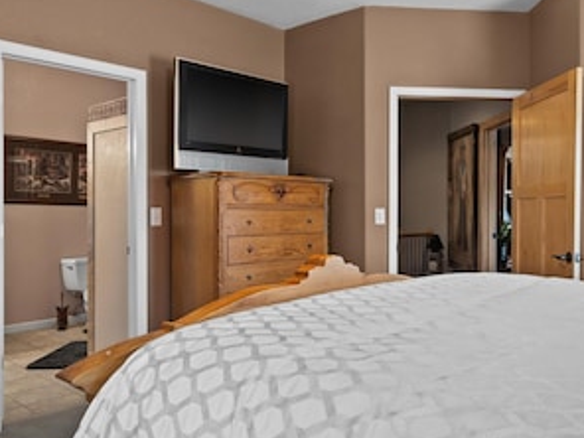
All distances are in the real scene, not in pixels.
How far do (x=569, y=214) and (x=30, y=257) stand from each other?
4998 mm

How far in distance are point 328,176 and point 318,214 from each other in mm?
391

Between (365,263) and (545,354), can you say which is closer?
(545,354)

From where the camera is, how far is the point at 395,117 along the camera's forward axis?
393cm

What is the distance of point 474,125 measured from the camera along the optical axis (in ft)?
18.8

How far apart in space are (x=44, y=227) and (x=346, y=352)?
5.55 metres

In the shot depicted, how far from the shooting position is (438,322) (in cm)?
122

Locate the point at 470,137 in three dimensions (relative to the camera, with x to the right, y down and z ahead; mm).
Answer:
(2009, -909, 5882)

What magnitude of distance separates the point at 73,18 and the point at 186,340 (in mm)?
2876

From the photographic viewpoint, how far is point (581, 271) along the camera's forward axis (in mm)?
3078

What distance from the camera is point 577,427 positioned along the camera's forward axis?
2.14ft

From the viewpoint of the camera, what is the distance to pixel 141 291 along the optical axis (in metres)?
3.68

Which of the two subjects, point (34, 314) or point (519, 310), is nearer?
point (519, 310)

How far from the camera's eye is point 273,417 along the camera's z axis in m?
0.83

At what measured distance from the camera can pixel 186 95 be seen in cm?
367

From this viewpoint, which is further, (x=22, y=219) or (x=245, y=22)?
(x=22, y=219)

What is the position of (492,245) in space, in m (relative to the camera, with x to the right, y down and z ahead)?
(2.07, 0.27, 5.40)

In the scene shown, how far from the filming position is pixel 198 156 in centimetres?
375

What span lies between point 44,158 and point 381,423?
18.9 ft

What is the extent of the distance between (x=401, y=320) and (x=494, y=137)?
4.52 meters

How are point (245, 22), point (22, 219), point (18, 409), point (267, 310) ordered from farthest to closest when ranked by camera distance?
point (22, 219)
point (245, 22)
point (18, 409)
point (267, 310)

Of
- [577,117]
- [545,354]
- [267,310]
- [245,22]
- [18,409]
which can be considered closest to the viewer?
[545,354]

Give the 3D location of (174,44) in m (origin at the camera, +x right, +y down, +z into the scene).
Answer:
(-0.76, -1.18, 3.83)
